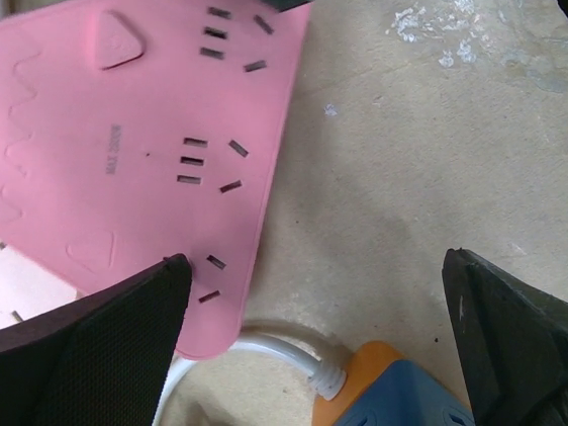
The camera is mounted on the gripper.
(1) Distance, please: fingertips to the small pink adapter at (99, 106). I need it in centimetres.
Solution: 8.4 centimeters
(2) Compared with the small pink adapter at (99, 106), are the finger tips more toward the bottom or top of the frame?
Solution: bottom
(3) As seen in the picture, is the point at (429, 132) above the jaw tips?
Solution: yes
